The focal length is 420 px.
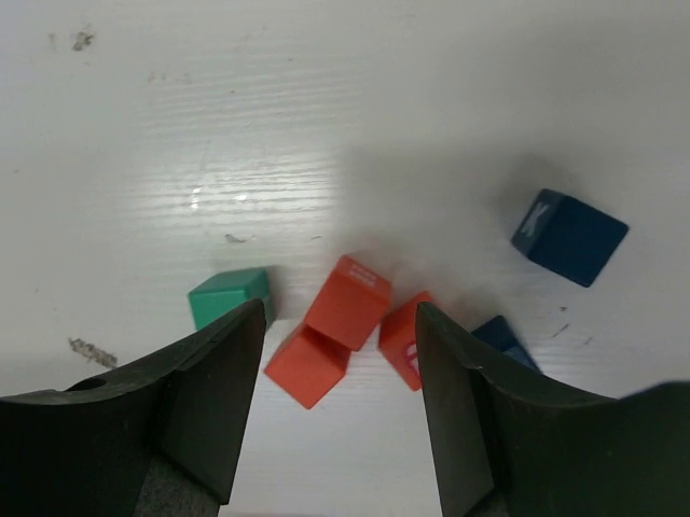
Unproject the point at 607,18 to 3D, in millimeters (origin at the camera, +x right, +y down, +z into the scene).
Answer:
(106, -99, 175)

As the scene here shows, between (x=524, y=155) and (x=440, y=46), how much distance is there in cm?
6.1

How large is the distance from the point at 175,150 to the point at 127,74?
41mm

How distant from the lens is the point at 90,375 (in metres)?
0.248

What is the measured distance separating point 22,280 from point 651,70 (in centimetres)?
33.3

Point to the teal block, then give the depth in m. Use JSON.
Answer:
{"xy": [226, 296], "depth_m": 0.193}

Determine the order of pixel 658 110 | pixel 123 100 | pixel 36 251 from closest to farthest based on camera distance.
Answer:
pixel 658 110
pixel 123 100
pixel 36 251

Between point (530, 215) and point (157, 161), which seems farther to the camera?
point (157, 161)

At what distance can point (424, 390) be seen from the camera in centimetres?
12.8

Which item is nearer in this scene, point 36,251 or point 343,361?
point 343,361

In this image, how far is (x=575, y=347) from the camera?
21.2 centimetres

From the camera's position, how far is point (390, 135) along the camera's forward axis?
0.196 meters

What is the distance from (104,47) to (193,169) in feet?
0.228

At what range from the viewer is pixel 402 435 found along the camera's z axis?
0.771ft

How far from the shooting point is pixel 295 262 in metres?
0.217

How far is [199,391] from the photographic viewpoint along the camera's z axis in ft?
0.292

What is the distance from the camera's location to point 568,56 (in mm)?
180

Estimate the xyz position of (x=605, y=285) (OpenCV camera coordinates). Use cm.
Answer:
(12.1, 1.5, 20.2)
